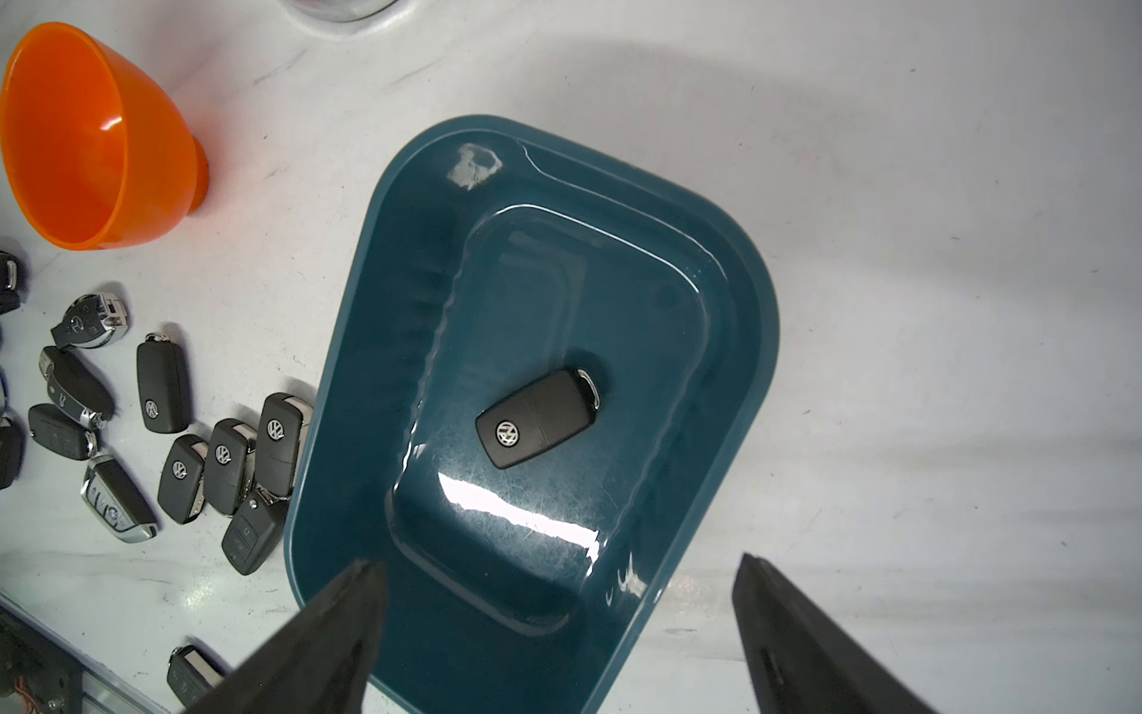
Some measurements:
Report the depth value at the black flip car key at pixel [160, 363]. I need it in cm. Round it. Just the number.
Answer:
29
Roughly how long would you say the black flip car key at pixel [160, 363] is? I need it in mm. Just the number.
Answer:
68
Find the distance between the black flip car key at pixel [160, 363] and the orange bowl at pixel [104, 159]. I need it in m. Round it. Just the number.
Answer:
0.13
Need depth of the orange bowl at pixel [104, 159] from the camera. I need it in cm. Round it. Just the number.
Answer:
26
